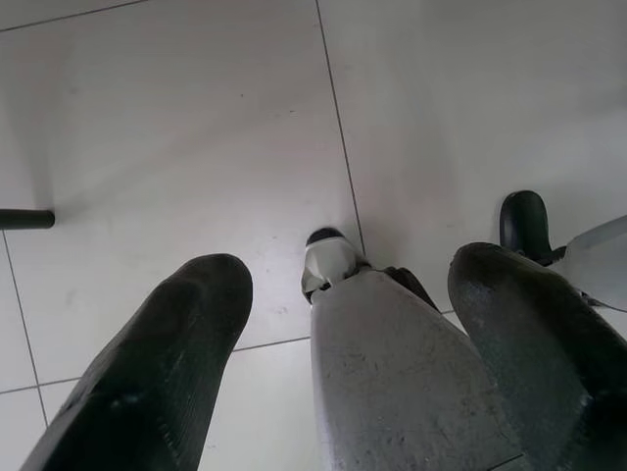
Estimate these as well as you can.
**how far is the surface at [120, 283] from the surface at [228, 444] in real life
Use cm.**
Around 31.4 centimeters.

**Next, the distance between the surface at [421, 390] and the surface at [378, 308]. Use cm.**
Roughly 6.4 centimeters.

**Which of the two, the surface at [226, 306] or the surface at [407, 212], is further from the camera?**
Probably the surface at [407, 212].

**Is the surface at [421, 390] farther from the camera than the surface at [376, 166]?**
no

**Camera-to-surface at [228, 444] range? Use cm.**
About 64.2 centimeters.

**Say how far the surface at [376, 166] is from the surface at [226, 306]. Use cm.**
Close to 54.0 centimeters.

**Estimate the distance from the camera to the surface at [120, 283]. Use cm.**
I'd estimate 63.2 centimeters.

